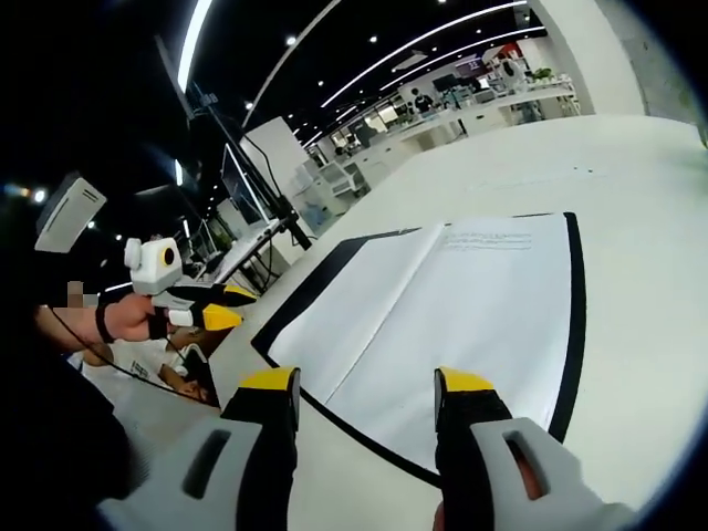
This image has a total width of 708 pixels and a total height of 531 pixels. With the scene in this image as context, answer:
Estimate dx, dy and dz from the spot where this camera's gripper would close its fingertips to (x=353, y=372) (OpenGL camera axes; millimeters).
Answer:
(-14, -40, -93)

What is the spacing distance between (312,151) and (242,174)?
534.0 centimetres

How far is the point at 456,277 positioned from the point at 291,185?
14.389 ft

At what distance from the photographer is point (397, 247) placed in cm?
38.1

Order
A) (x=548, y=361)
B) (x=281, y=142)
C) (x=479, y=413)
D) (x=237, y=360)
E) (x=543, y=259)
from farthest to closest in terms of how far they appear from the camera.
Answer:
(x=281, y=142)
(x=237, y=360)
(x=543, y=259)
(x=548, y=361)
(x=479, y=413)

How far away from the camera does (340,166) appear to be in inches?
121.44

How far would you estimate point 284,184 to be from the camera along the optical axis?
3998 millimetres

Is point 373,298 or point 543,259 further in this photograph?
point 373,298

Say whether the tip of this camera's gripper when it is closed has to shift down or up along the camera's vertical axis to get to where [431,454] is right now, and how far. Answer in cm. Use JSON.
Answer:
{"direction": "down", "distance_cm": 5.9}

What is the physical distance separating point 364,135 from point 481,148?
4.421m

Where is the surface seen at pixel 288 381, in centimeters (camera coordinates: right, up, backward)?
(-3.3, -4.9, -9.2)

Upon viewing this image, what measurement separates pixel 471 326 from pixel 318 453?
18.3cm

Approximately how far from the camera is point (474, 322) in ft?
0.613

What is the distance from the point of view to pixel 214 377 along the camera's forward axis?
15.08 inches

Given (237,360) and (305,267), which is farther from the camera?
(305,267)

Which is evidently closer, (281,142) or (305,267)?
(305,267)

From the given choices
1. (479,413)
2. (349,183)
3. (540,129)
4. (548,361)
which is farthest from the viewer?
(349,183)

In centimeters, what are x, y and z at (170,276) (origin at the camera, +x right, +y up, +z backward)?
(-26.1, -0.7, -23.9)

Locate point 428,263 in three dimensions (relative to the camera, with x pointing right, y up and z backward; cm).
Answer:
(8.3, 0.9, -29.1)

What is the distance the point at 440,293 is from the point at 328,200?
11.906ft

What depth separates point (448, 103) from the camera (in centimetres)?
409.8

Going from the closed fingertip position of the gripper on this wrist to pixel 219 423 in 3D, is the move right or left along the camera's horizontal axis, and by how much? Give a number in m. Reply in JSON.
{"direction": "left", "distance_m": 0.050}

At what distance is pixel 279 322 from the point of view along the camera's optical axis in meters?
0.413

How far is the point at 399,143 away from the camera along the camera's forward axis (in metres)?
2.357

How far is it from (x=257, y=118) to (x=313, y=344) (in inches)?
205.17

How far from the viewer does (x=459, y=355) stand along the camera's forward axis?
0.169 meters

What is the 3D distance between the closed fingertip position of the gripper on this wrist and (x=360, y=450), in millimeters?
92
